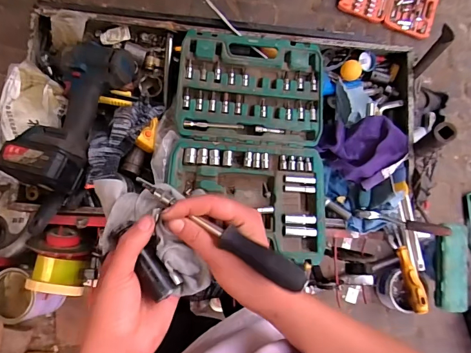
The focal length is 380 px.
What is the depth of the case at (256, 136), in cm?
62.4
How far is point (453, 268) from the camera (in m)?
1.202
